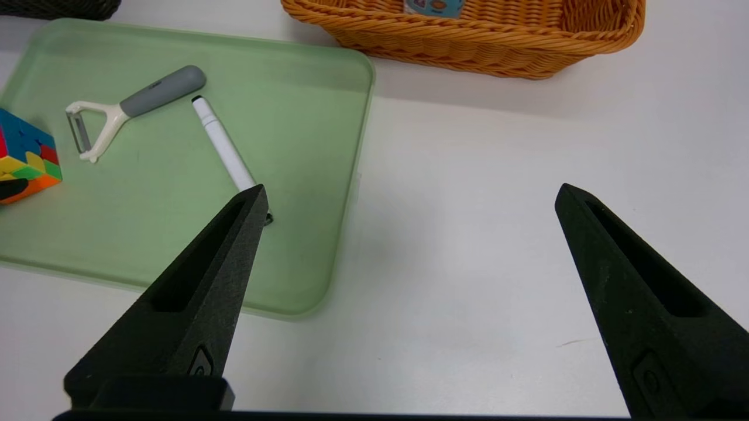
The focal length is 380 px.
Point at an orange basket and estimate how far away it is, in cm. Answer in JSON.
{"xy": [516, 38], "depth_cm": 29.5}
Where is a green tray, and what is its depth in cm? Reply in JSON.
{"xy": [105, 227], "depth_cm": 35.2}
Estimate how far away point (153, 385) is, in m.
0.057
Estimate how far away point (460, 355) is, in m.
0.305
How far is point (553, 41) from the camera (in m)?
0.293
